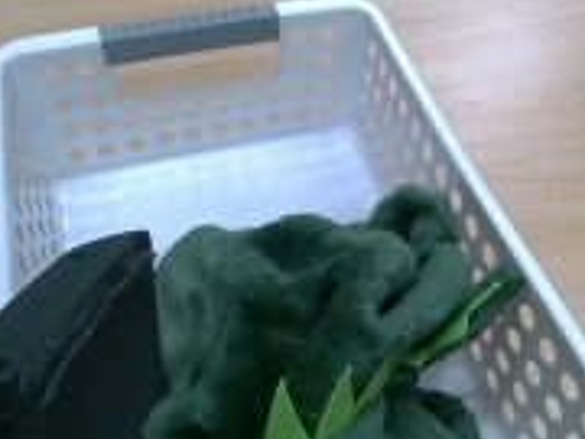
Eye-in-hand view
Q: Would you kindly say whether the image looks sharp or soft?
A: Somewhat soft and blurry
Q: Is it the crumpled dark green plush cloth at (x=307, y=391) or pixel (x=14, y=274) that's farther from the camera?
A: Ranking the crumpled dark green plush cloth at (x=307, y=391) and pixel (x=14, y=274) by depth, the farther comes out as pixel (x=14, y=274).
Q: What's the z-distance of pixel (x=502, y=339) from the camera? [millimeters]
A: Pixel (x=502, y=339) has a depth from the camera of 256 millimetres.
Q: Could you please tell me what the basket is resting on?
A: A light wood-look surface
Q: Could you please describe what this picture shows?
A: A crumpled dark green plush item with bright green pointed spikes lies in a white perforated basket with a grey handle, with a black object at the lower left.
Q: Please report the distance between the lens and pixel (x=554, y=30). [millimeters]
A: Pixel (x=554, y=30) has a depth from the camera of 448 millimetres.
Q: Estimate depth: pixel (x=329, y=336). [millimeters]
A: Along the camera's viewing axis, pixel (x=329, y=336) is 176 millimetres out.
